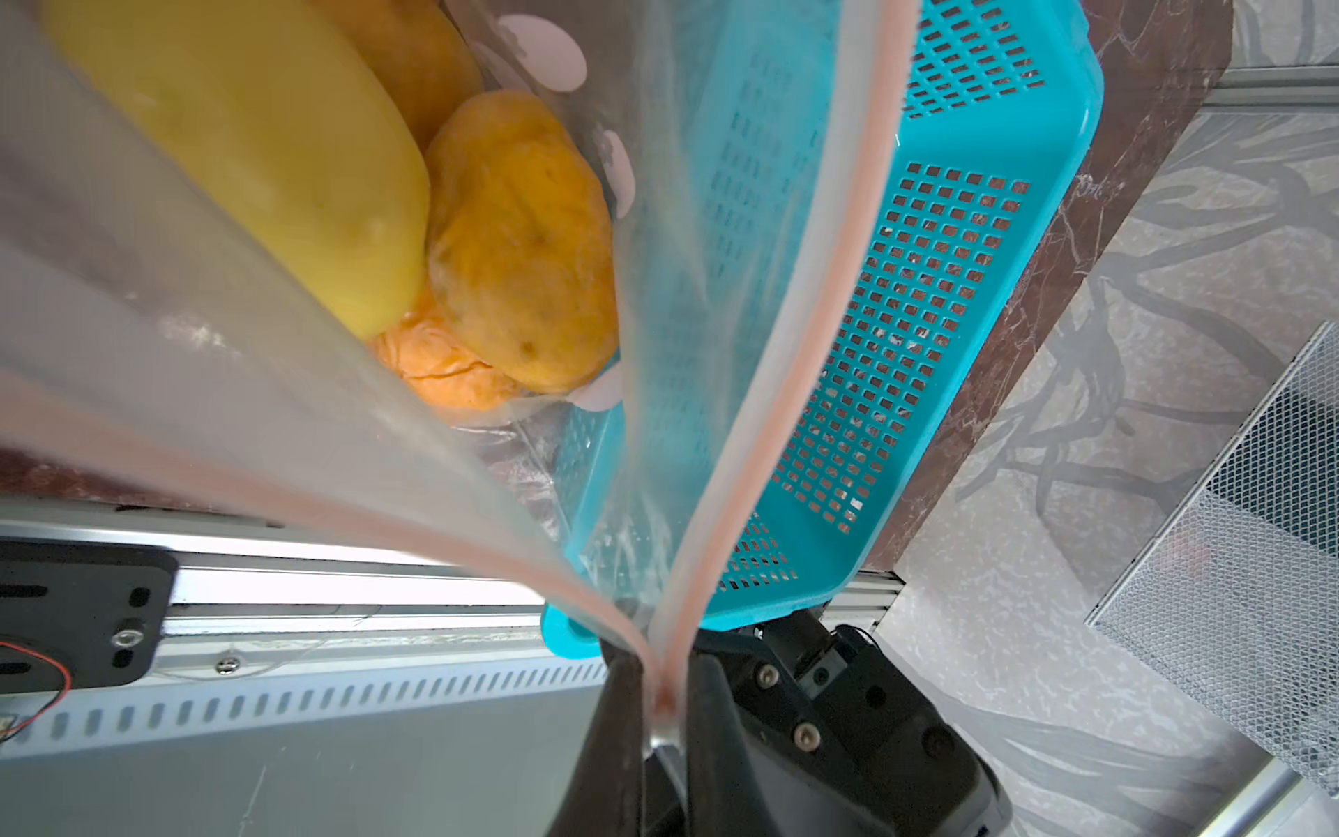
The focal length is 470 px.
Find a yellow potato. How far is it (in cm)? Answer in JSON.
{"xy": [518, 219], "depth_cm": 14.2}
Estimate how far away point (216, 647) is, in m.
0.248
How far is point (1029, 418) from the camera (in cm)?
67.6
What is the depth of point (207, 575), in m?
0.233
